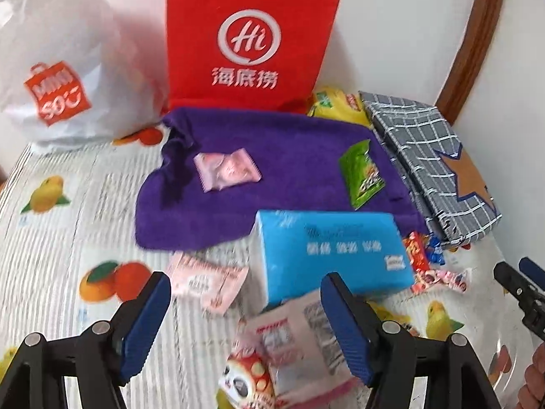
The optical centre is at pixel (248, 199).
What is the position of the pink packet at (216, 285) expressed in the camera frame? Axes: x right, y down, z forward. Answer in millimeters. (-26, 69, 224)
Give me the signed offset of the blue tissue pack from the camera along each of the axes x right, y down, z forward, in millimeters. (42, 32, 211)
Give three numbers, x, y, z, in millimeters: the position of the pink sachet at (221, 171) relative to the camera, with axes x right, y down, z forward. (-30, -48, 313)
